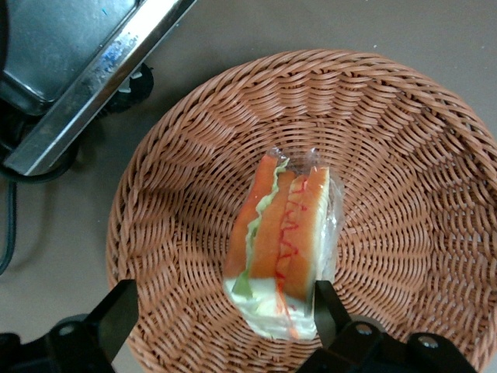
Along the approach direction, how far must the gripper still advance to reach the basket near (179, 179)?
Roughly 3.2 inches.
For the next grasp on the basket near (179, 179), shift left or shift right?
Left, that's it.
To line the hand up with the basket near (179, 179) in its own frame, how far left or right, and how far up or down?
Move the gripper 1.7 inches left and 1.9 inches up.
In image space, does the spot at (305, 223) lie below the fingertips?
No.
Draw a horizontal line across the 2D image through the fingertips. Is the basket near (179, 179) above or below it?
The basket near (179, 179) appears above the fingertips in the 2D image.
